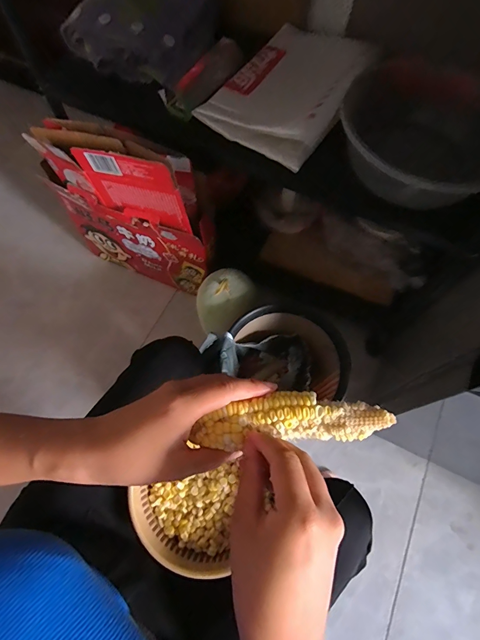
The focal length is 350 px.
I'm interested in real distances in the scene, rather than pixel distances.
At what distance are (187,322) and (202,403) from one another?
30.00 inches

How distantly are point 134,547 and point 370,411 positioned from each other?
0.342 metres

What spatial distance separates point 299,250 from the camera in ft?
3.234

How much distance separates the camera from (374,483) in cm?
84.1

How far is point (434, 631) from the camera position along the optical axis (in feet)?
2.418

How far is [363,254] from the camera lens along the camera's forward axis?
91.8 cm

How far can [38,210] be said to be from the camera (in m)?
1.216

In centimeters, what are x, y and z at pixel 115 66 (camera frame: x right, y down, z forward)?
(-25.8, -52.5, 72.0)

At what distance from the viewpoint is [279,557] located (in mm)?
191

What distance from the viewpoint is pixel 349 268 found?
3.119 ft

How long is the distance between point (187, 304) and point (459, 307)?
2.214 ft

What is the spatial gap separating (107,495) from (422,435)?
762 mm

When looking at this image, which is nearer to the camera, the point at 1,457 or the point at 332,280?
the point at 1,457

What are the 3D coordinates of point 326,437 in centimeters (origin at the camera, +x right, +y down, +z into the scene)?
(6.5, 8.8, 26.2)

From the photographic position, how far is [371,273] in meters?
0.923

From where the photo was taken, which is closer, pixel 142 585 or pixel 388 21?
pixel 142 585

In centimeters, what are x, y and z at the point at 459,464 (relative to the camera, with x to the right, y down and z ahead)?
(53.5, 35.2, 84.7)

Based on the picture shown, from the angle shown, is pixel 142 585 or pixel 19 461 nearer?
pixel 19 461

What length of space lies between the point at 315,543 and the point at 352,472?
2.447 feet

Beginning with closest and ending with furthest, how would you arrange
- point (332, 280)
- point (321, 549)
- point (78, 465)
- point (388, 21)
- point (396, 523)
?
point (321, 549) < point (78, 465) < point (388, 21) < point (396, 523) < point (332, 280)

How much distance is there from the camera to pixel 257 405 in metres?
0.266

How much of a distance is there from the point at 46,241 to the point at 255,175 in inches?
30.03

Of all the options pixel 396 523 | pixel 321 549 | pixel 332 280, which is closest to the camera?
pixel 321 549
